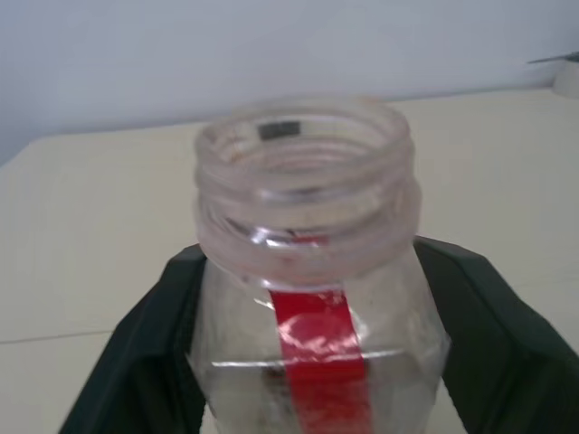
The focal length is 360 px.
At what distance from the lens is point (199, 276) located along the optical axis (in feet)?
0.243

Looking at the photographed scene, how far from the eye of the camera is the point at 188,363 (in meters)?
0.066

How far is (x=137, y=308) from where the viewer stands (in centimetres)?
6.8

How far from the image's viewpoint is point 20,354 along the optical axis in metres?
0.236

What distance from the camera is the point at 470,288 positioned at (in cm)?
6.8
